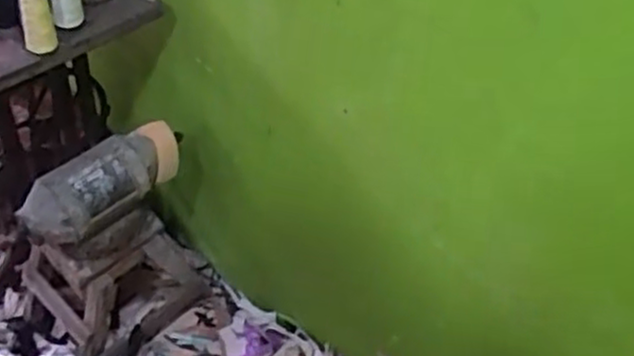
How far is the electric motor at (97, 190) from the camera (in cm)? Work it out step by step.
Opposite edges: (22, 229), (177, 139)
True size ~ 31.4 cm
Apparent size = sqrt((177 - 22)**2 + (229 - 139)**2) = 179 px
Focal length ~ 730 px
Depth = focal length * true size / apparent size = 730 * 31.4 / 179 = 128.1 cm
